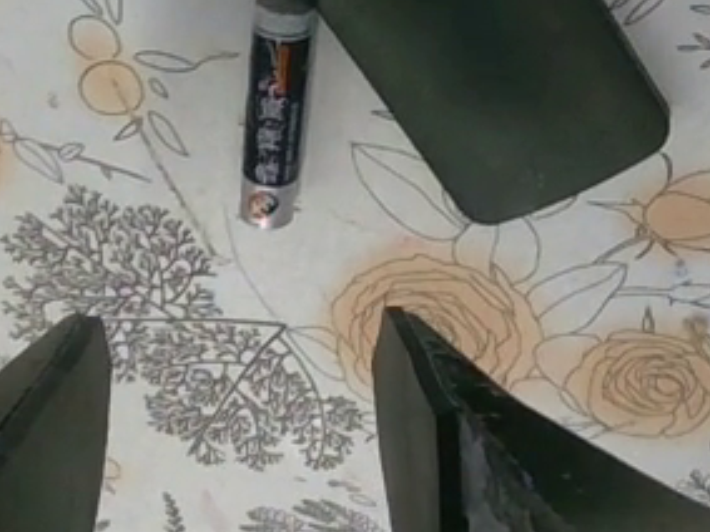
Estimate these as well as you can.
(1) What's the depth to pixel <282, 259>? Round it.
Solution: 8 in
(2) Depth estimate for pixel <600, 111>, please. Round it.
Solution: 7 in
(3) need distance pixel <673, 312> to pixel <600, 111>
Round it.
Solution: 2 in
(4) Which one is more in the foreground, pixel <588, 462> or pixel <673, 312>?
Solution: pixel <588, 462>
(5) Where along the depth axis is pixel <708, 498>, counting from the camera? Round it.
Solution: 9 in
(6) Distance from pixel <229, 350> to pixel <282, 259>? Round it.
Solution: 1 in
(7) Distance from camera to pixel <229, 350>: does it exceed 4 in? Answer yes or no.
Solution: yes
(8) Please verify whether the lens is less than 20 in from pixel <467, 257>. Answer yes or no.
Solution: yes
